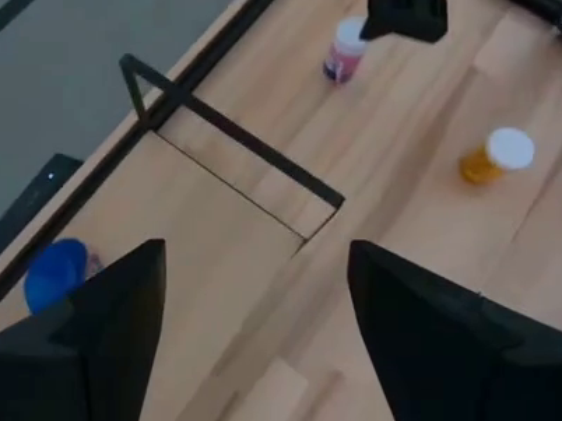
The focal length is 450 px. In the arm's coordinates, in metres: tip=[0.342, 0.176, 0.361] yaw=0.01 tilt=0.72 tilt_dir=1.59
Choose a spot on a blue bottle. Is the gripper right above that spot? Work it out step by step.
Blue bottle: at (56, 273)
Spot straight below the gripper: (238, 338)
Offset right in the picture ≈ -0.141 m
Offset up in the picture ≈ 0.040 m
Picture right, in the arm's axes = (cos(yaw), sin(yaw)) = (cos(0.01), sin(0.01)) = (1.000, 0.010)
Picture up, in the arm's axes = (-sin(yaw), cos(yaw)) = (-0.010, 1.000)
Move = offset right × picture right + offset up × picture up = -0.141 × (1.000, 0.010) + 0.040 × (-0.010, 1.000) = (-0.141, 0.039) m
Goal = tip + move = (0.342, 0.176) + (-0.141, 0.039) = (0.201, 0.215) m
Length of the move = √((-0.141)² + 0.039²) = 0.146 m
Lined up (within 0.02 m)? 0.146 ≥ 0.02, so no
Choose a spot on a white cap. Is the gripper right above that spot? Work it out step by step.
White cap: at (509, 148)
Spot straight below the gripper: (238, 338)
Offset right in the picture ≈ 0.273 m
Offset up in the picture ≈ 0.175 m
Picture right, in the arm's axes = (cos(yaw), sin(yaw)) = (cos(0.01), sin(0.01)) = (1.000, 0.010)
Picture up, in the arm's axes = (-sin(yaw), cos(yaw)) = (-0.010, 1.000)
Move = offset right × picture right + offset up × picture up = 0.273 × (1.000, 0.010) + 0.175 × (-0.010, 1.000) = (0.271, 0.178) m
Goal = tip + move = (0.342, 0.176) + (0.271, 0.178) = (0.613, 0.354) m
Length of the move = √(0.271² + 0.178²) = 0.324 m
Lined up (within 0.02 m)? 0.324 ≥ 0.02, so no
